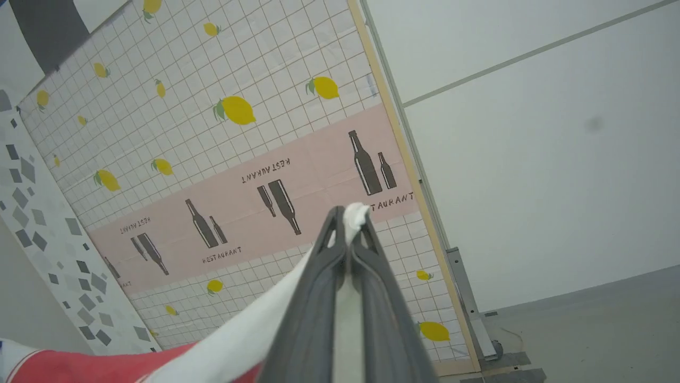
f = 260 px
Please tell me the depth of the surface at (124, 80) as seen from the camera.
[A] 80.7 centimeters
[B] 41.9 centimeters
[C] 21.8 centimeters
[D] 155.4 centimeters
[A]
Could you estimate how far the surface at (394, 174) is from the camera?
[A] 373.2 centimeters
[B] 216.0 centimeters
[C] 72.3 centimeters
[D] 125.0 centimeters
[C]
Compute the depth of the surface at (77, 51) in camera coordinates.
[A] 41.5 centimeters
[B] 158.2 centimeters
[C] 81.0 centimeters
[C]
What's the depth of the surface at (540, 94) in this frame?
[A] 75.5 centimeters
[B] 39.7 centimeters
[A]
Estimate how far the surface at (77, 51) lies from the surface at (543, 352) in the physical scene.
[A] 269.0 centimeters
[B] 179.9 centimeters
[B]
Give me the depth of the surface at (436, 202).
[A] 181.6 centimeters
[B] 90.6 centimeters
[B]
How far back from the lens is the surface at (425, 33)?
[A] 428.5 centimeters
[B] 136.8 centimeters
[C] 77.3 centimeters
[D] 242.1 centimeters
[C]
In this picture, how far from the camera is the surface at (543, 352)?
[A] 9.3 centimeters
[B] 81.7 centimeters
[C] 39.6 centimeters
[D] 19.1 centimeters
[B]
